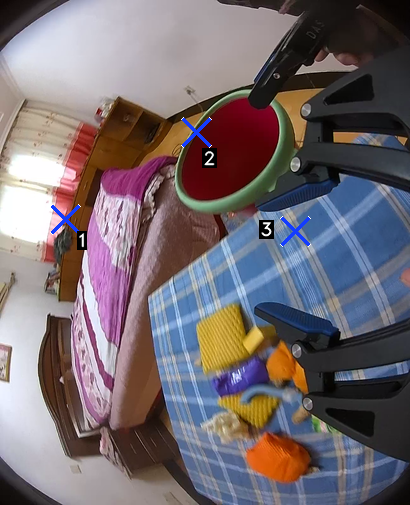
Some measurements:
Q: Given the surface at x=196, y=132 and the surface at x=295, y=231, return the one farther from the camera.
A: The surface at x=196, y=132 is farther.
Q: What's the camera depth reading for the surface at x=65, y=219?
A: 2.541 meters.
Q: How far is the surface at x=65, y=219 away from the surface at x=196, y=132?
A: My estimate is 3.222 meters.
